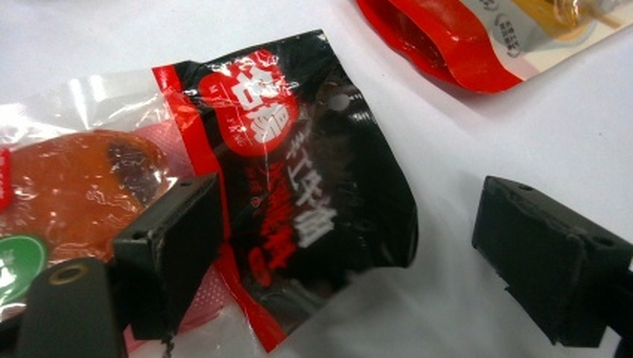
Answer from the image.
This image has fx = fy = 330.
[request] With the gripper opened to 30 millimeters, will the red-and-black snack packet at <275, 120> fit between the fingers?
[reply] no
